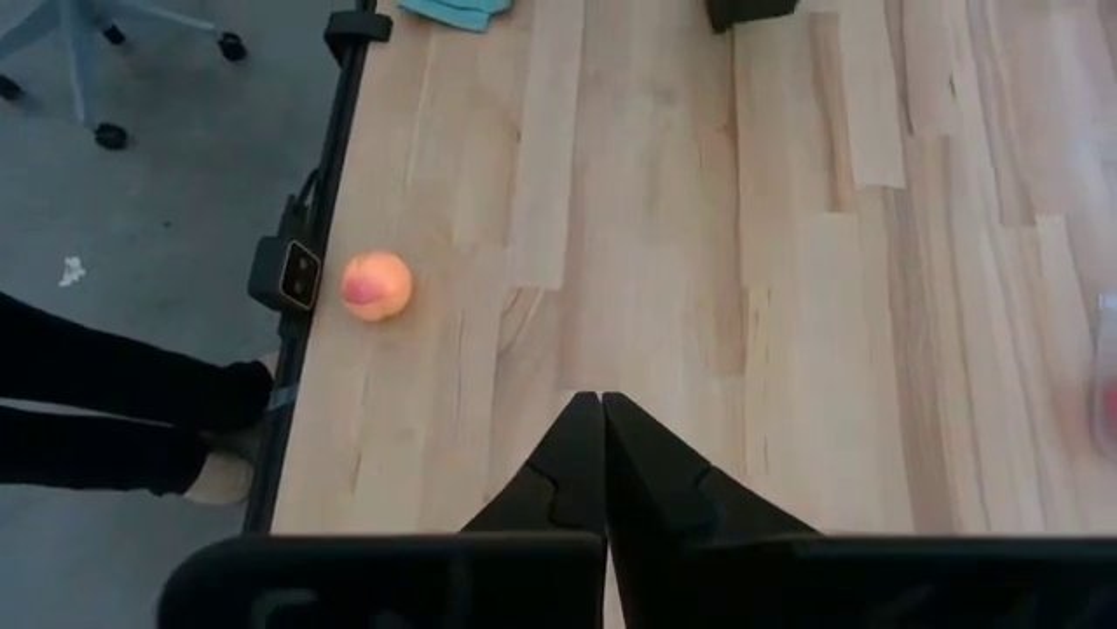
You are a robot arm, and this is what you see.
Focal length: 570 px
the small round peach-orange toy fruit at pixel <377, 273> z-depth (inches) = 16.1
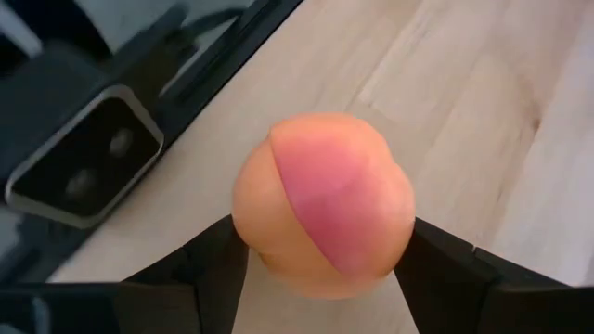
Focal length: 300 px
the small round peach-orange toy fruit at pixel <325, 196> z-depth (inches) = 2.9
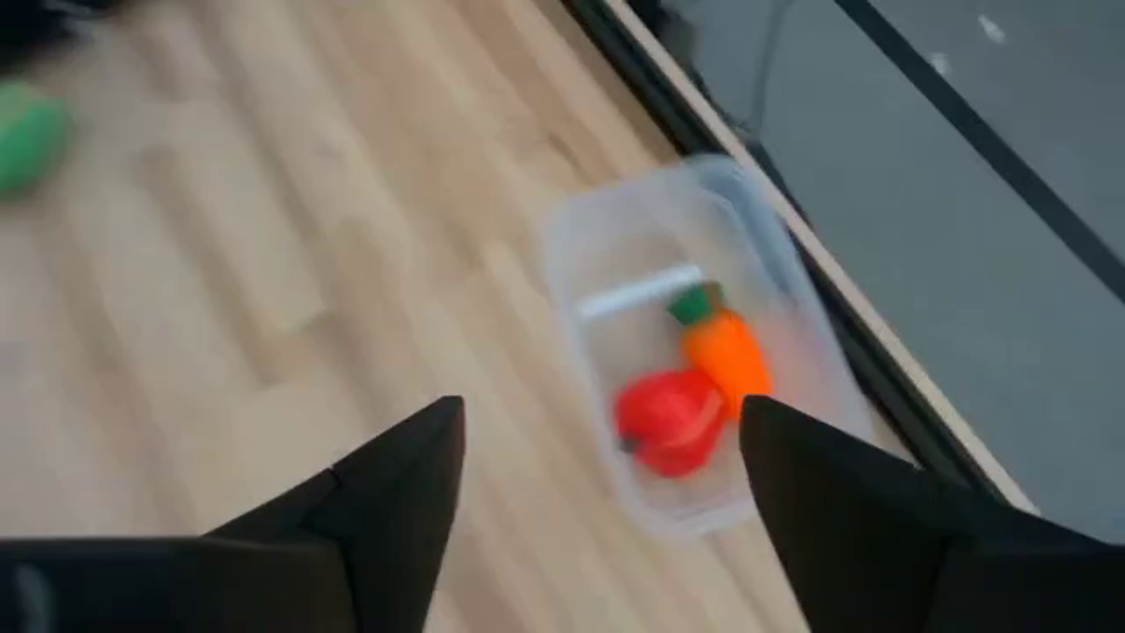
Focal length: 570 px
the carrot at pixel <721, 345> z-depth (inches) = 12.7
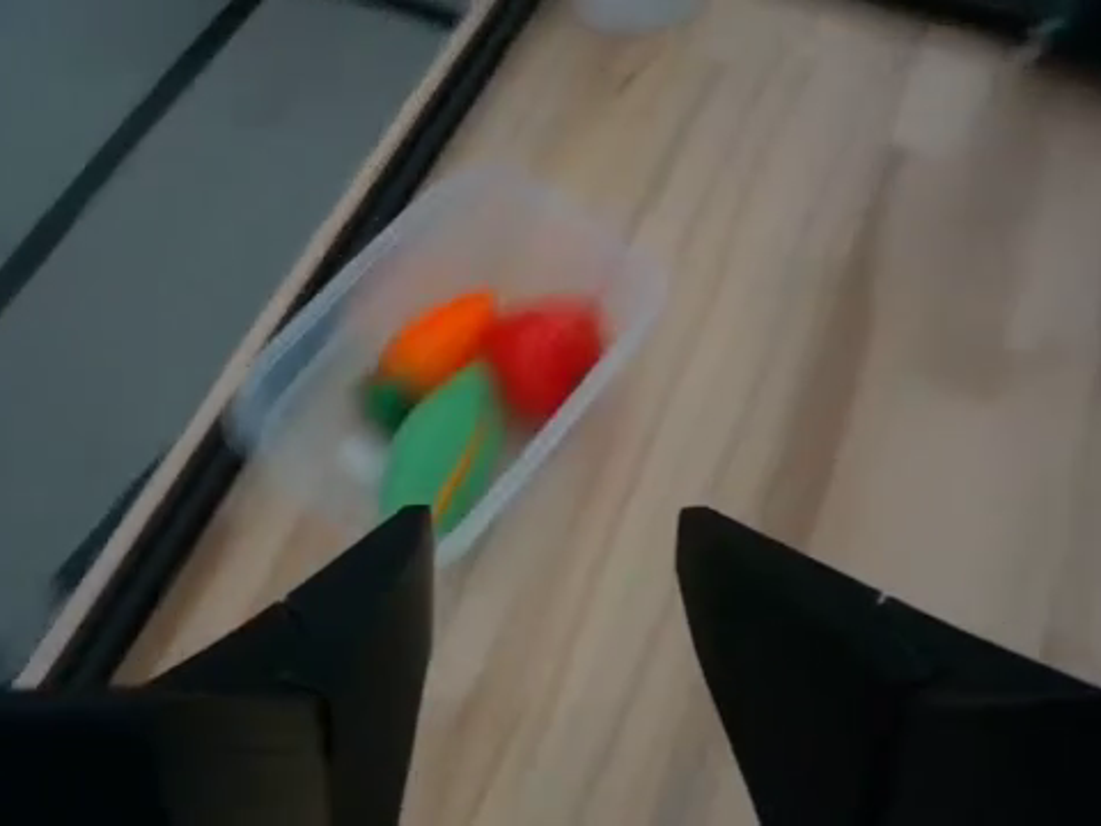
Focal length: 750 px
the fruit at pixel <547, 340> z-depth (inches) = 13.8
